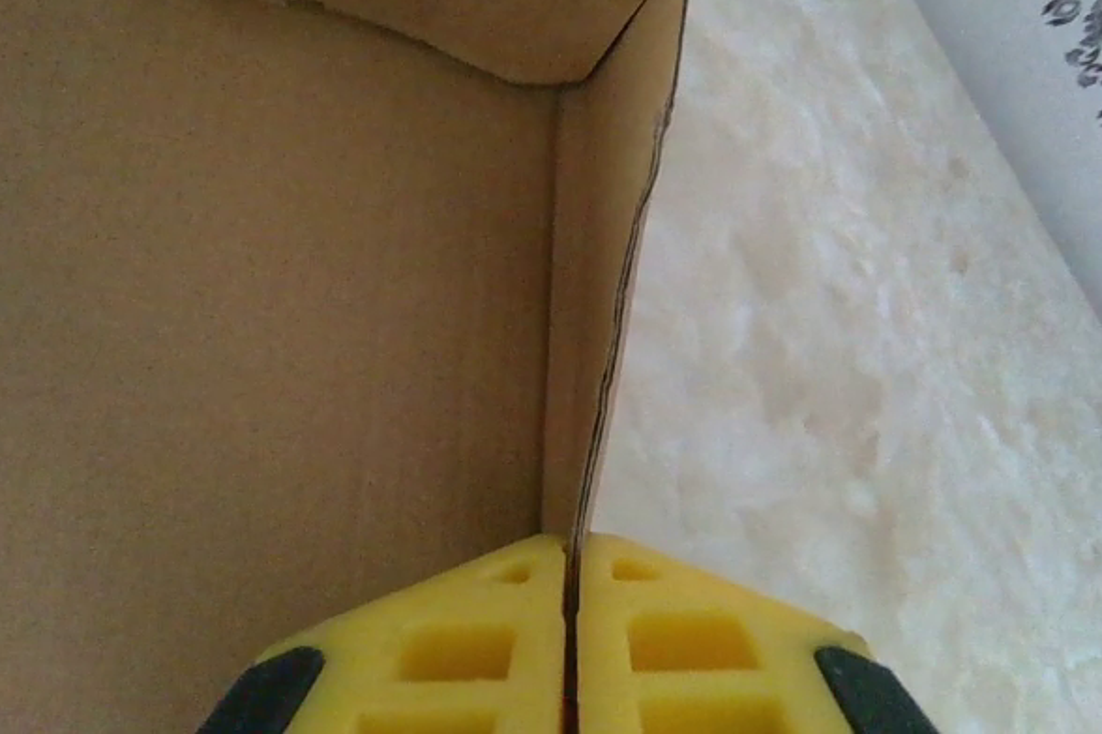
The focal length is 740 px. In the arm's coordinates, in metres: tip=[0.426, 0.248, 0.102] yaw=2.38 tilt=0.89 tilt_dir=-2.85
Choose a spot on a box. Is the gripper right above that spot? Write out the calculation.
Box: pixel (302, 233)
Where the gripper would land: (419, 552)
Error right in the picture ≈ -0.026 m
Error up in the picture ≈ 0.057 m
Picture right, in the arm's axes = (cos(yaw), sin(yaw)) = (cos(2.38), sin(2.38)) = (-0.724, 0.690)
Picture up, in the arm's axes = (-sin(yaw), cos(yaw)) = (-0.690, -0.724)
Move = error right × picture right + error up × picture up = -0.026 × (-0.724, 0.690) + 0.057 × (-0.690, -0.724) = (-0.021, -0.059) m
Goal = tip + move = (0.426, 0.248) + (-0.021, -0.059) = (0.405, 0.189) m
Distance to move = √((-0.021)² + (-0.059)²) = 0.063 m
Lined up (within 0.02 m)? 0.063 ≥ 0.02, so no
